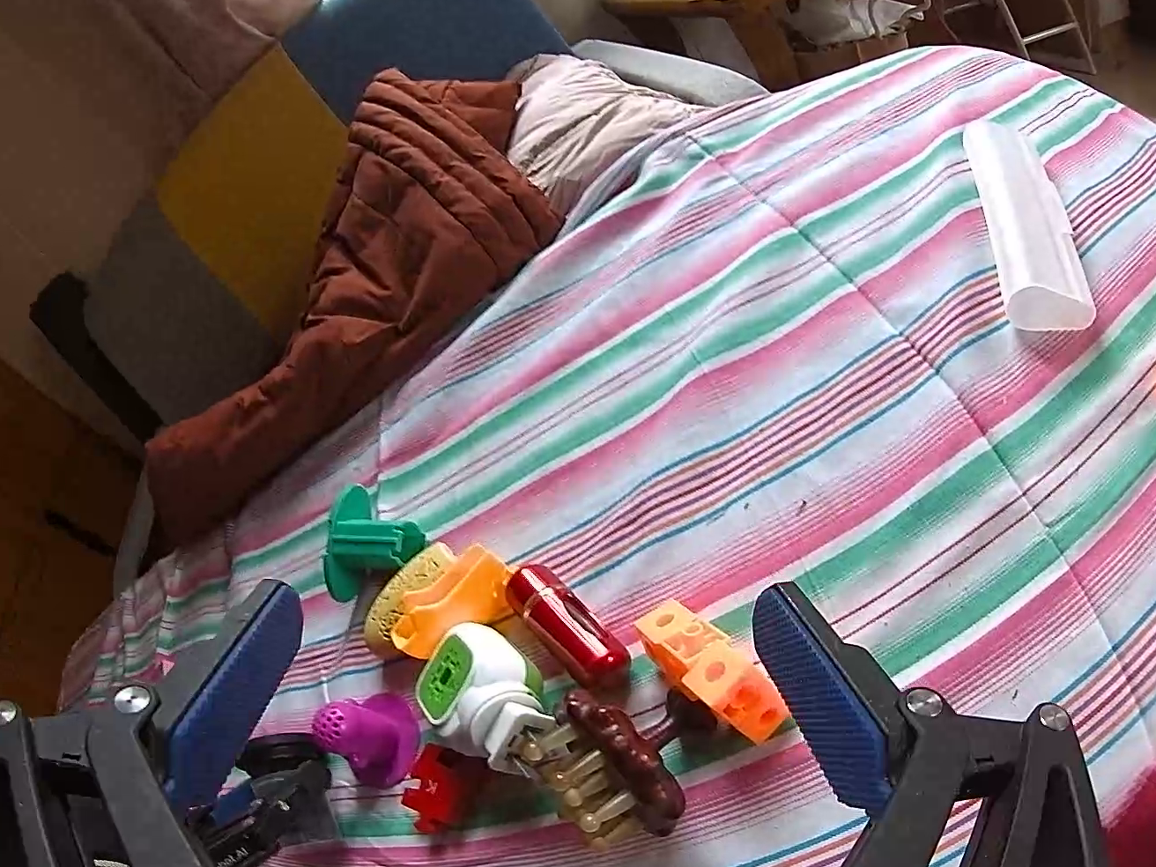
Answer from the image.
Question: How wide does the hand have to open to take the red tube seen at x=571, y=627? Report lengths in millimeters. Write numbers in words.
Answer: Twenty-five millimetres

Question: Tell me how far into the scene the red tube seen at x=571, y=627 sits, measured from the camera. Report lengths in millimeters. Write numbers in words.
Answer: Two hundred twenty millimetres

Question: Between the orange block seen at x=716, y=668 and the red tube seen at x=571, y=627, how far is it? Report lengths in millimeters. Write numbers in words.
Answer: Seventy-five millimetres

